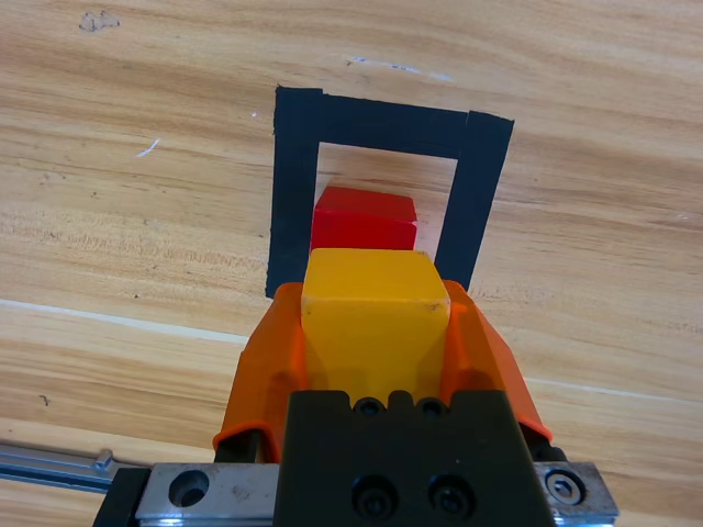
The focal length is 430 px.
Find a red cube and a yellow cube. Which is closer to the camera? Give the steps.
Red cube: at (365, 220), depth ≈ 16.4 cm
Yellow cube: at (374, 313), depth ≈ 11.5 cm
Compare the depths: 11.5 < 16.4
Answer: yellow cube
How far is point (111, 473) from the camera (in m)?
0.28
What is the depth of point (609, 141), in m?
0.18
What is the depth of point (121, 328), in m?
0.24
